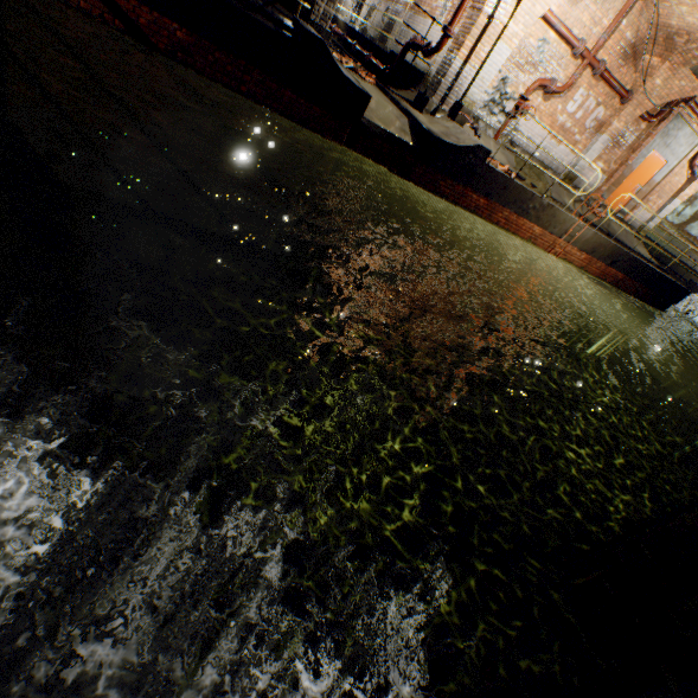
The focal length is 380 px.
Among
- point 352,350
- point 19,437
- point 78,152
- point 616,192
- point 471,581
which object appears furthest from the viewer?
point 616,192

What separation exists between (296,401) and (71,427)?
3883mm

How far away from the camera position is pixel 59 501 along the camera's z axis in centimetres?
510

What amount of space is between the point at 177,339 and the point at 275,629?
207 inches

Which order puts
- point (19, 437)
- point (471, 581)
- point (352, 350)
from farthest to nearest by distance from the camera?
point (352, 350)
point (471, 581)
point (19, 437)

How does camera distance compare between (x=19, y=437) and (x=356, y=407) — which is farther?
(x=356, y=407)

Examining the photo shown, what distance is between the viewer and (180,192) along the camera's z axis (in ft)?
27.4

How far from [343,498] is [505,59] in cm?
1134

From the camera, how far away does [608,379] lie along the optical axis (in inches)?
692

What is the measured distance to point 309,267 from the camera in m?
10.3

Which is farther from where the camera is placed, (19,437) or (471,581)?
(471,581)

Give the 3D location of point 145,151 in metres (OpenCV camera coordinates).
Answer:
(-4.08, -3.96, 7.63)

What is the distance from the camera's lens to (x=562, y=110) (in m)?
11.0

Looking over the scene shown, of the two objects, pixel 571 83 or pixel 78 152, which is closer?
pixel 78 152

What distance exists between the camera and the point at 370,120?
819 centimetres

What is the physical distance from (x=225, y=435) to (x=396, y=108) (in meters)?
9.16

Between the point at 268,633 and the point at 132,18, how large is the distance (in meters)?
9.46

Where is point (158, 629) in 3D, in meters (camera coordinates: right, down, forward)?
(-2.18, 3.21, 4.47)

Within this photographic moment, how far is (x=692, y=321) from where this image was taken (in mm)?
19031

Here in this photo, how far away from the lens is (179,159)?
7.86 metres

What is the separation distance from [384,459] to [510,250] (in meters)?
7.68

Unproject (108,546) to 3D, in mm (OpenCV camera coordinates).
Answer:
(-3050, 2511, 4954)

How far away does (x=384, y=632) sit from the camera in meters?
5.53
